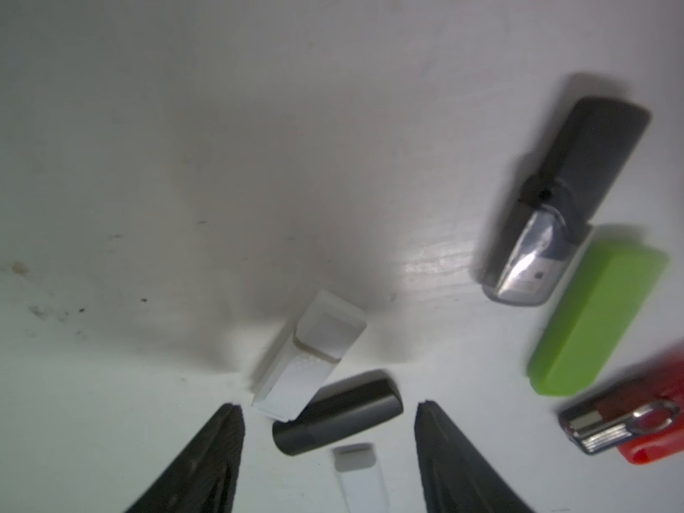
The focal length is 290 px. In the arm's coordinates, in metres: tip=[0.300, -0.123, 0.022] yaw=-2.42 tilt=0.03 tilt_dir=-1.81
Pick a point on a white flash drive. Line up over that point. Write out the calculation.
White flash drive: at (332, 325)
Going straight down, the gripper lands at: (332, 374)
Gap right in the image ≈ 0.000 m
Gap up in the image ≈ 0.024 m
Image right, in the arm's axes = (cos(yaw), sin(yaw)) = (cos(-2.42), sin(-2.42)) = (-0.751, -0.661)
Image up, in the arm's axes = (-sin(yaw), cos(yaw)) = (0.661, -0.751)
Move = gap right × image right + gap up × image up = 0.000 × (-0.751, -0.661) + 0.024 × (0.661, -0.751) = (0.016, -0.018) m
Target = tip + move = (0.300, -0.123) + (0.016, -0.018) = (0.316, -0.141) m
Length of the move = √(0.016² + (-0.018)²) = 0.024 m
Lined up to begin with (within 0.02 m)? 0.024 ≥ 0.02, so no
